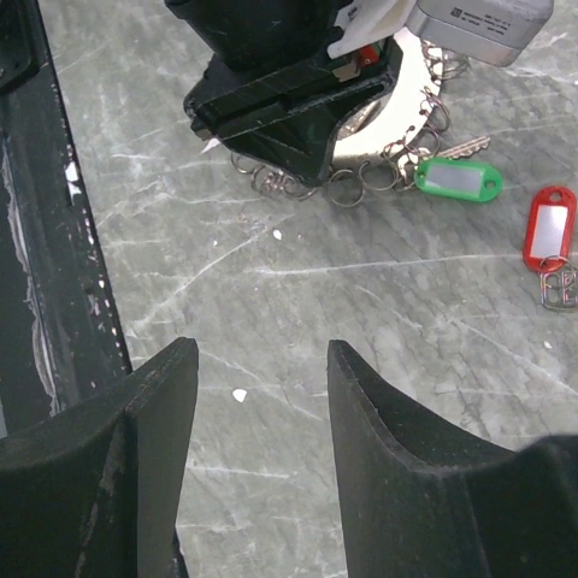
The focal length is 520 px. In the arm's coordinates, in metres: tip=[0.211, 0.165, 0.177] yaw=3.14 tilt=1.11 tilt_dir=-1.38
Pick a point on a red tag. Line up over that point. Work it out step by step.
Red tag: pixel (555, 204)
Going straight down, the gripper lands at: (378, 372)
Gap right in the image ≈ 0.101 m
Gap up in the image ≈ 0.088 m
Image right, in the arm's axes = (cos(yaw), sin(yaw)) = (cos(3.14), sin(3.14)) = (-1.000, 0.002)
Image up, in the arm's axes = (-sin(yaw), cos(yaw)) = (-0.002, -1.000)
Move = gap right × image right + gap up × image up = 0.101 × (-1.000, 0.002) + 0.088 × (-0.002, -1.000) = (-0.101, -0.088) m
New position = tip + move = (0.211, 0.165) + (-0.101, -0.088) = (0.110, 0.077) m
Length of the move = √((-0.101)² + (-0.088)²) = 0.134 m
Lined up already (within 0.02 m)? 0.134 ≥ 0.02, so no
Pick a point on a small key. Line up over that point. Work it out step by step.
Small key: pixel (466, 149)
Going straight down, the gripper lands at: (378, 372)
Gap right in the image ≈ 0.058 m
Gap up in the image ≈ 0.129 m
Image right, in the arm's axes = (cos(yaw), sin(yaw)) = (cos(3.14), sin(3.14)) = (-1.000, 0.002)
Image up, in the arm's axes = (-sin(yaw), cos(yaw)) = (-0.002, -1.000)
Move = gap right × image right + gap up × image up = 0.058 × (-1.000, 0.002) + 0.129 × (-0.002, -1.000) = (-0.058, -0.129) m
New position = tip + move = (0.211, 0.165) + (-0.058, -0.129) = (0.153, 0.036) m
Length of the move = √((-0.058)² + (-0.129)²) = 0.141 m
Lined up already (within 0.02 m)? 0.141 ≥ 0.02, so no
